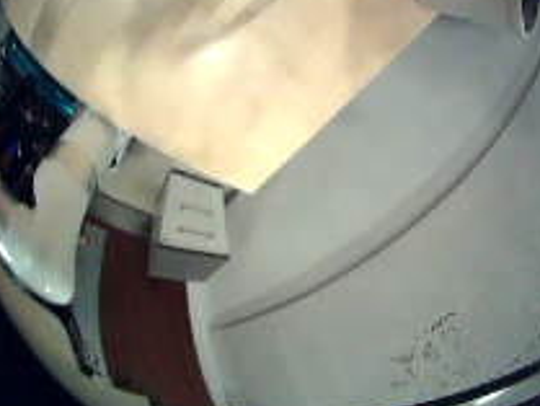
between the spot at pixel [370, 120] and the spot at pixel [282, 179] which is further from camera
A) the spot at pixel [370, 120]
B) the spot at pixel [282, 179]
B

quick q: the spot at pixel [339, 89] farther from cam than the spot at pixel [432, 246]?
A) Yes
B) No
B

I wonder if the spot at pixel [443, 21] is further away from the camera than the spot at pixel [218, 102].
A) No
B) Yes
B

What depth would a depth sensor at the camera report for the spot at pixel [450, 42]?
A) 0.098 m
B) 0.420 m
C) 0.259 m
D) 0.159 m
B

